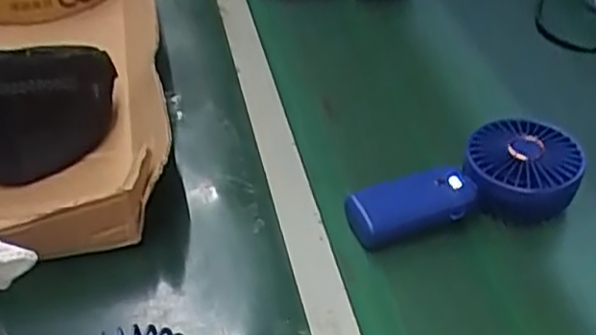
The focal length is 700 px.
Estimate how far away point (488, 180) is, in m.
0.521
